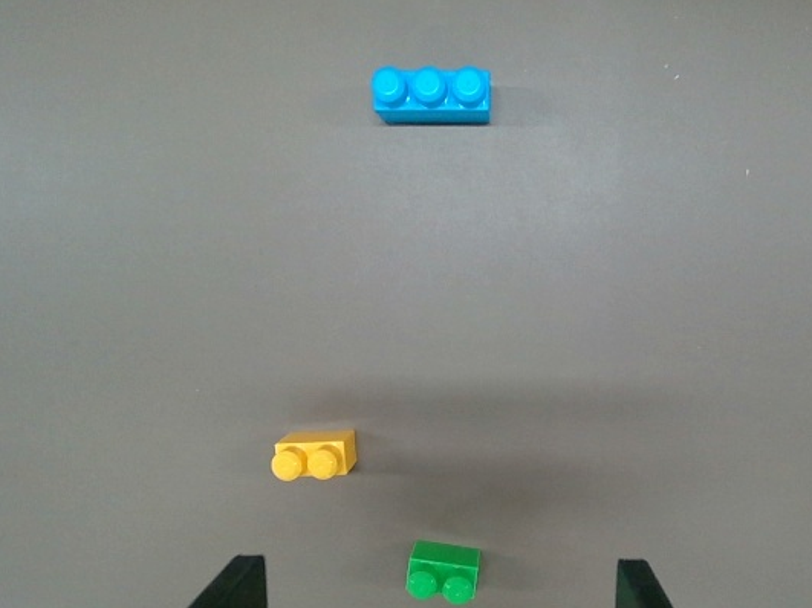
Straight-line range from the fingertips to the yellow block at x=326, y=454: 14.2 inches.
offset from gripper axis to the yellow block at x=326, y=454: Left 4.8 inches, down 2.3 inches.
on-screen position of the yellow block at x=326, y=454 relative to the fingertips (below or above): Above.
